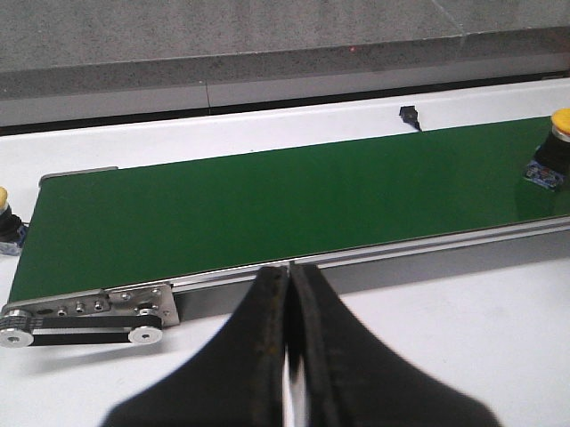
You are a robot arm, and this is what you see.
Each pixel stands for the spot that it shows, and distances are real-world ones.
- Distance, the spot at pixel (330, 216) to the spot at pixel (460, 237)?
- About 11.8 cm.
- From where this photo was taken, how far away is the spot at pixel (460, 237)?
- About 40.0 cm.
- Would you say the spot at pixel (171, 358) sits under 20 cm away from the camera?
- No.
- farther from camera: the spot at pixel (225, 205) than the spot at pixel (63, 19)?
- No.
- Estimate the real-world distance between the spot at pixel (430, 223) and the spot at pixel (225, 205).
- About 19.4 cm.
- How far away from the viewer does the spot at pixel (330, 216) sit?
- About 41.3 cm.
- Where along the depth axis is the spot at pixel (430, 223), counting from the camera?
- About 40.5 cm.
